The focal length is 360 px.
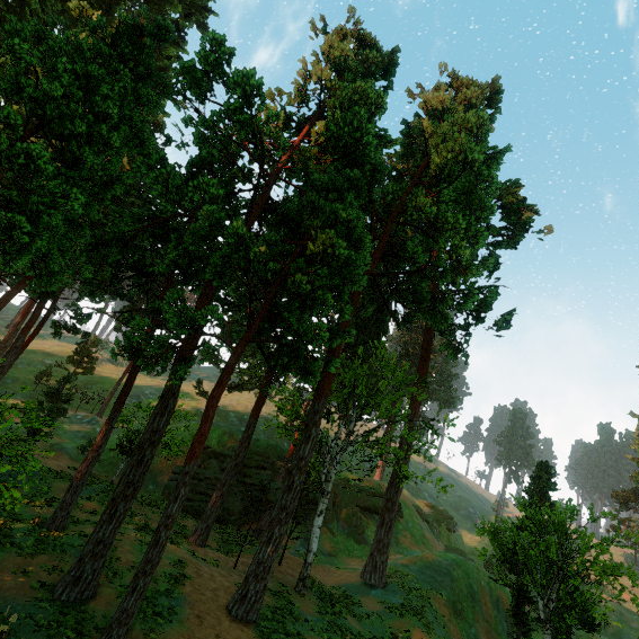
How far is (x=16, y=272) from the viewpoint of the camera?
90.1ft

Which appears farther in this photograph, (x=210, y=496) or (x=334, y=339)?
(x=210, y=496)

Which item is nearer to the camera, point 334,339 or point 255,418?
point 334,339

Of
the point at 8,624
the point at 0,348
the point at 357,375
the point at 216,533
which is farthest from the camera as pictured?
the point at 0,348

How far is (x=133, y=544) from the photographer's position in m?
18.4

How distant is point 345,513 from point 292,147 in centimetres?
3761

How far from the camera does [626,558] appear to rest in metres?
70.1

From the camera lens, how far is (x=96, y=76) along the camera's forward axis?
1491 centimetres

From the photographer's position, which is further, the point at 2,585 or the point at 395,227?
the point at 395,227

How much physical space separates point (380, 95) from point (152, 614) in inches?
1043

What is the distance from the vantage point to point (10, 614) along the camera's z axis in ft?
35.4

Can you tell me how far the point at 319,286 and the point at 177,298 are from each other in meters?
6.78

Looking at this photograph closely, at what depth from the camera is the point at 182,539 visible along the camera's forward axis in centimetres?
2351

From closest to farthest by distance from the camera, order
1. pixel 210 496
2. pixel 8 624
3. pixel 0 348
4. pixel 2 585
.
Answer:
1. pixel 8 624
2. pixel 2 585
3. pixel 210 496
4. pixel 0 348

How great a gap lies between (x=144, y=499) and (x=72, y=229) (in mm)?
24541

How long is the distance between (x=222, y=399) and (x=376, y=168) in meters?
59.1

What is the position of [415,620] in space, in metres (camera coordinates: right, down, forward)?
(6.38, 19.94, 23.02)

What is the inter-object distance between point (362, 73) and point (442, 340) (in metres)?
55.7

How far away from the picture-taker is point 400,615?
75.3 feet

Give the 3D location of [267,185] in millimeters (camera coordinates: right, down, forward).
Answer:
(-2667, -6994, 19227)

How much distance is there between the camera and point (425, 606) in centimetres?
2663

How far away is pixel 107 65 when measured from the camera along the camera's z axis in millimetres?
16742

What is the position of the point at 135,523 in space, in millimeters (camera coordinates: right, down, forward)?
(-11525, 12874, 22712)
